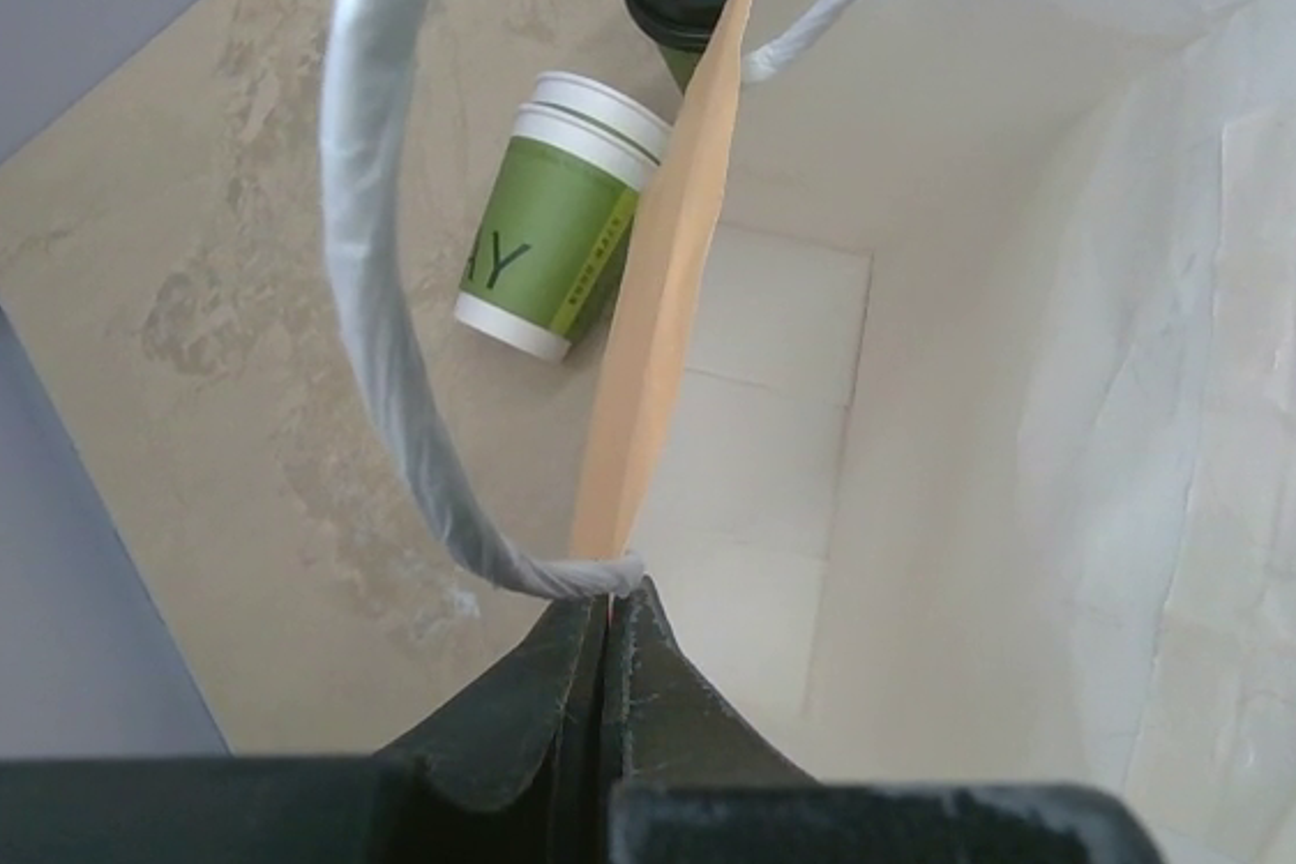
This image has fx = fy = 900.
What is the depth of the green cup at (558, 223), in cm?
42.7
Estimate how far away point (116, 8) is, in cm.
57.3
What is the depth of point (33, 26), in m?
0.55
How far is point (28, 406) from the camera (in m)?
0.57
